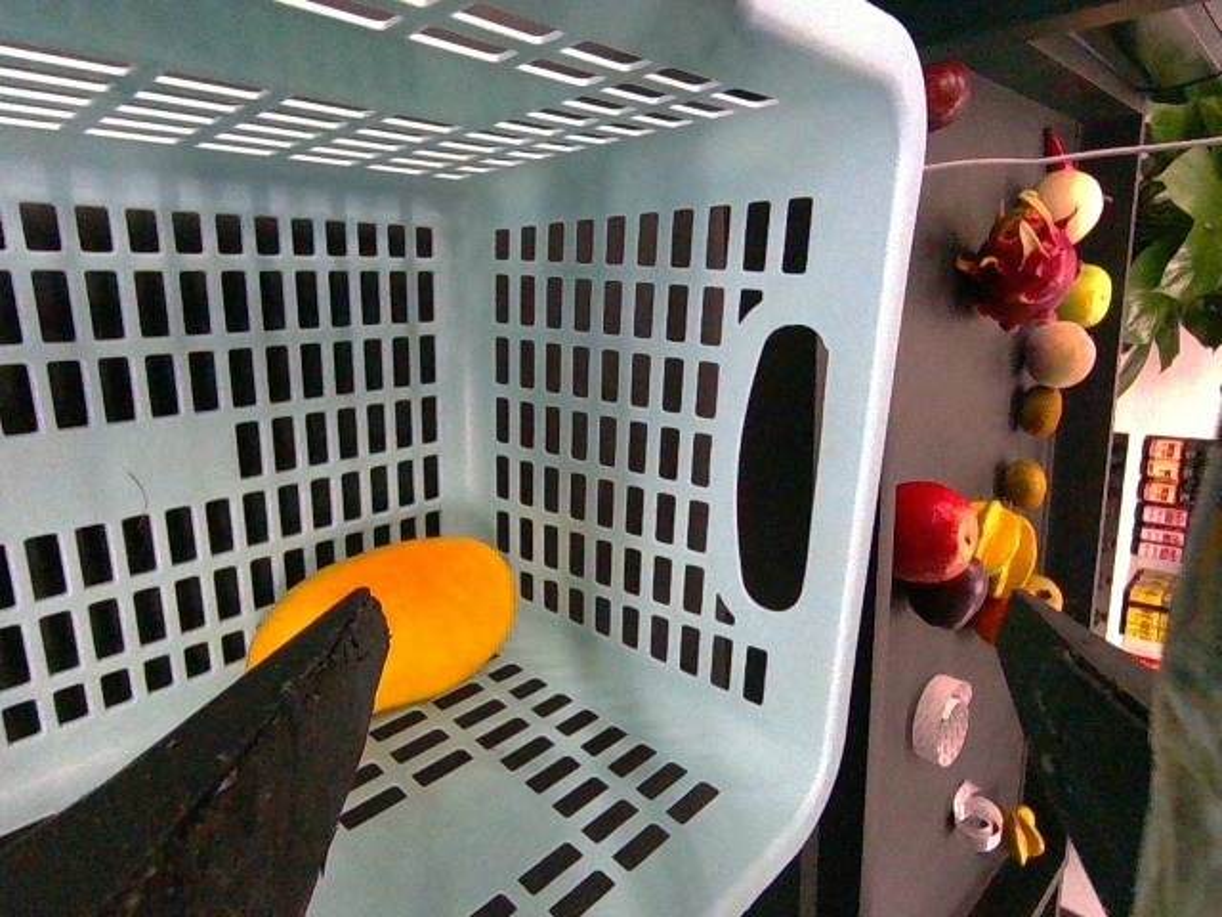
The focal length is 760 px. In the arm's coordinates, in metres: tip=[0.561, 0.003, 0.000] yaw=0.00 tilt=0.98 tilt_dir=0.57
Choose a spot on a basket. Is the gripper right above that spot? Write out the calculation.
Basket: pixel (531, 277)
Going straight down, the gripper lands at: (57, 484)
Gap right in the picture ≈ 0.154 m
Gap up in the picture ≈ 0.086 m
Picture right, in the arm's axes = (cos(yaw), sin(yaw)) = (cos(0.00), sin(0.00)) = (1.000, 0.000)
Picture up, in the arm's axes = (-sin(yaw), cos(yaw)) = (0.000, 1.000)
Move = gap right × picture right + gap up × picture up = 0.154 × (1.000, 0.000) + 0.086 × (0.000, 1.000) = (0.154, 0.086) m
New position = tip + move = (0.561, 0.003) + (0.154, 0.086) = (0.715, 0.089) m
Length of the move = √(0.154² + 0.086²) = 0.176 m
Lined up (within 0.02 m)? 0.176 ≥ 0.02, so no
